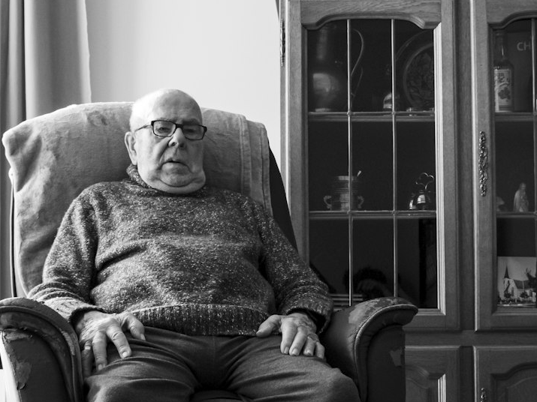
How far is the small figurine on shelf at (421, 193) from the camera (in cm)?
315.4
